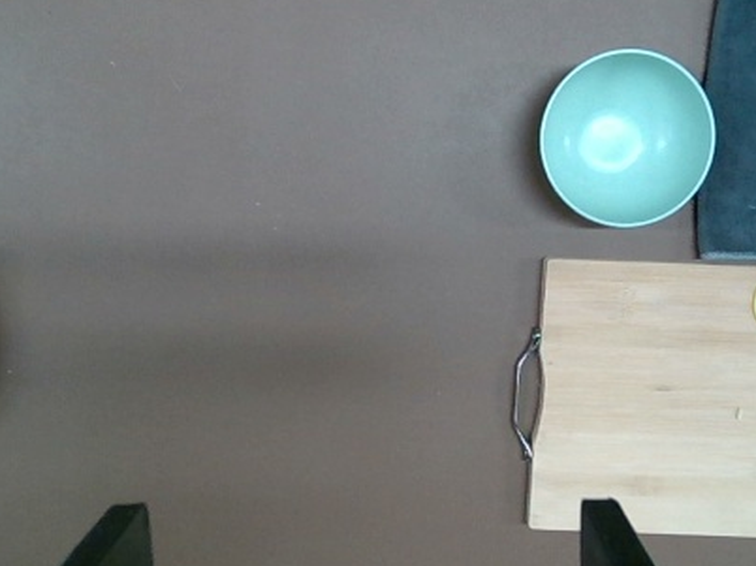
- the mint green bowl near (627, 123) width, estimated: 13.1 cm
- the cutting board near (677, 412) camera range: 61.7 cm
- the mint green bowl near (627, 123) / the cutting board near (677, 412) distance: 24.8 cm
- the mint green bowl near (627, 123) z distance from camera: 58.7 cm
